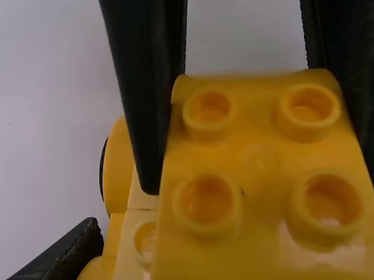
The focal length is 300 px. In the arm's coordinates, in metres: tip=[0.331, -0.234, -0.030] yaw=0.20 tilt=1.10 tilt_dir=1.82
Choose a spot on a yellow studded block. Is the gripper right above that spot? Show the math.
Yellow studded block: at (262, 162)
Going straight down, the gripper lands at: (189, 235)
Offset right in the picture: about 0.018 m
Offset up in the picture: about -0.002 m
Picture right, in the arm's axes = (cos(yaw), sin(yaw)) = (cos(0.20), sin(0.20)) = (0.980, 0.199)
Picture up, in the arm's axes = (-sin(yaw), cos(yaw)) = (-0.199, 0.980)
Move = offset right * picture right + offset up * picture up = 0.018 * (0.980, 0.199) + (-0.002) * (-0.199, 0.980) = (0.018, 0.002) m
Target = tip + move = (0.331, -0.234) + (0.018, 0.002) = (0.349, -0.232) m
Distance to move = sqrt(0.018^2 + 0.002^2) = 0.018 m
Lined up (within 0.02 m)? 0.018 < 0.02, so yes
